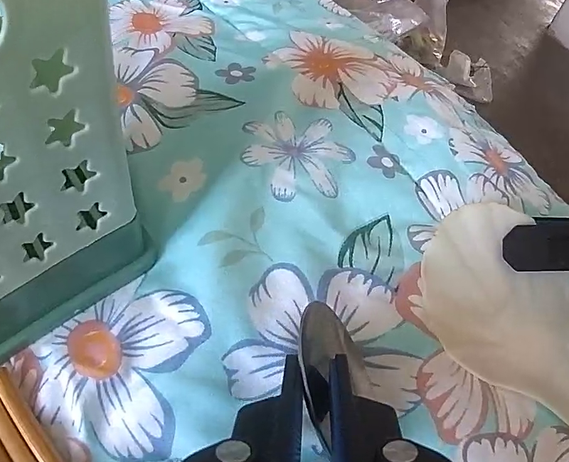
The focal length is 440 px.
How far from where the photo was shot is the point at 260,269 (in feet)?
0.480

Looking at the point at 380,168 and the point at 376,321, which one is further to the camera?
the point at 380,168

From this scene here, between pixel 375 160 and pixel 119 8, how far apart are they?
17.6 cm

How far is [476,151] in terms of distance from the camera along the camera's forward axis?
202mm

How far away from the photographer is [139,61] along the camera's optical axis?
0.647 ft

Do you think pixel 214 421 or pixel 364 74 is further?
pixel 364 74

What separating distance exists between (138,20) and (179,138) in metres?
0.100

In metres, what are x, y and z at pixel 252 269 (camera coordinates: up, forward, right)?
(-0.013, 0.145, -0.011)

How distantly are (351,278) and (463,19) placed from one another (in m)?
1.987

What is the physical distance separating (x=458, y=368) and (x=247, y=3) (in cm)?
23.6

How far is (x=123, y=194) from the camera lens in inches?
4.83

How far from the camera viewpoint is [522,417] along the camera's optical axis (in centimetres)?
13.4

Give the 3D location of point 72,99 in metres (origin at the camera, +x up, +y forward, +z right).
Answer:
(0.031, 0.089, -0.049)

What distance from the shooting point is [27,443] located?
0.329 feet

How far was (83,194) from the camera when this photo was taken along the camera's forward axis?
0.365 ft

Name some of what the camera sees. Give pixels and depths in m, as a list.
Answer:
- metal spoon [321,352]: 0.123 m

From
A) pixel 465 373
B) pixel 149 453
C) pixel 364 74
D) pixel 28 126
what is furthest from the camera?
pixel 364 74

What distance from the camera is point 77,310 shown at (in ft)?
0.424
